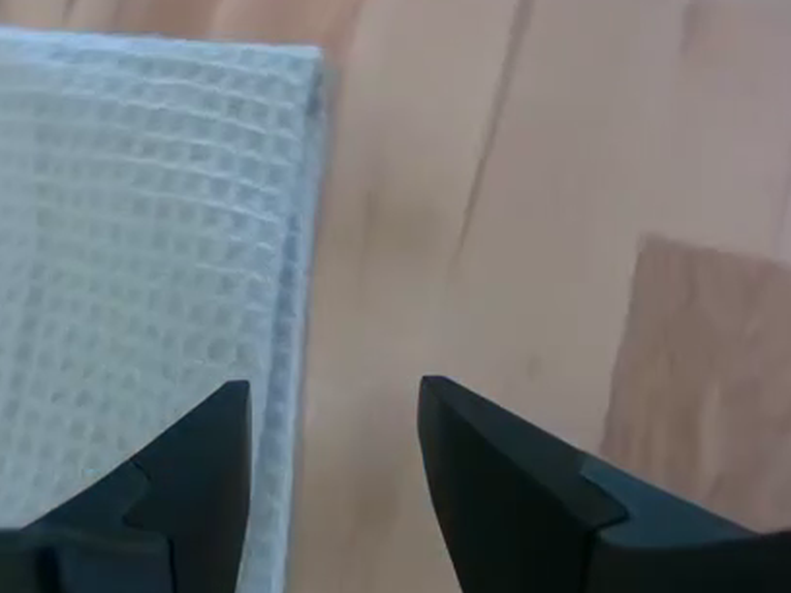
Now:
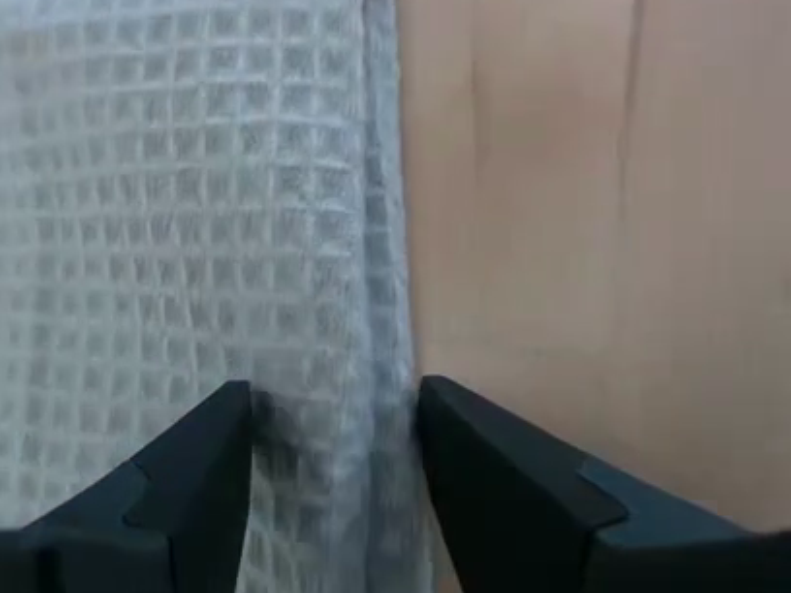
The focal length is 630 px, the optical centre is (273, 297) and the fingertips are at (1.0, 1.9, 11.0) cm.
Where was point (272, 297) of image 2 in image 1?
[208, 328]
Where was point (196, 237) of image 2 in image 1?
[160, 277]
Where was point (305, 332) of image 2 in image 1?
[228, 356]
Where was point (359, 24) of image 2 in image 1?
[298, 152]
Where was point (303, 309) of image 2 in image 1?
[229, 341]
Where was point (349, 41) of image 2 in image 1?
[289, 164]
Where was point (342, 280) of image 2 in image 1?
[258, 327]
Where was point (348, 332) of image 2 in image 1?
[257, 361]
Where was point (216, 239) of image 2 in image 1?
[174, 281]
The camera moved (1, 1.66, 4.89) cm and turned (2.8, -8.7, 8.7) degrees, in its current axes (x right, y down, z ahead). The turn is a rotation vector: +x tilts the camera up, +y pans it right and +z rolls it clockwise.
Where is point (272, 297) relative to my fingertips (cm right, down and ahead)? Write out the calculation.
In image 1: (208, 328)
Lens distortion: small
Without the rotation = (208, 328) rotated by (-2.8, 8.7, -8.7) degrees = (311, 361)
Shift in y = 361 - 297 = 64 px
Pixels from centre = 361 - 297 = 64 px
Depth = (focal length * move down - pixels from centre * move ahead) / shift = (630 * 1.66 - 64 * 4.89) / 64 = (1045.8 - 312.96) / 64 = 732.84 / 64 = 11.5 cm
Right of the camera = (x - centre x) * depth / focal length = (272 - 273) * 11.5 / 630 = 0.0 cm
Down from the camera = (y - centre y) * depth / focal length = (297 - 297) * 11.5 / 630 = 0.0 cm
Offset = (right, down, depth) - fingertips = (0.0, 0.0, 11.5) - (1.0, 1.9, 11.0) = (-1.0, -1.9, 0.5) cm
Would the fingertips close on that exact spot? maybe
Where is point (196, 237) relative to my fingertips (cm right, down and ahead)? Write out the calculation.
In image 1: (160, 277)
Lens distortion: small
Without the rotation = (160, 277) rotated by (-2.8, 8.7, -8.7) degrees = (257, 318)
Shift in y = 318 - 237 = 81 px
Pixels from centre = 318 - 297 = 21 px
Depth = (focal length * move down - pixels from centre * move ahead) / shift = (630 * 1.66 - 21 * 4.89) / 81 = (1045.8 - 102.69) / 81 = 943.11 / 81 = 11.6 cm
Right of the camera = (x - centre x) * depth / focal length = (196 - 273) * 11.6 / 630 = -1.4 cm
Down from the camera = (y - centre y) * depth / focal length = (237 - 297) * 11.6 / 630 = -1.1 cm
Offset = (right, down, depth) - fingertips = (-1.4, -1.1, 11.6) - (1.0, 1.9, 11.0) = (-2.4, -3.0, 0.6) cm
Would the fingertips close on that exact spot? no
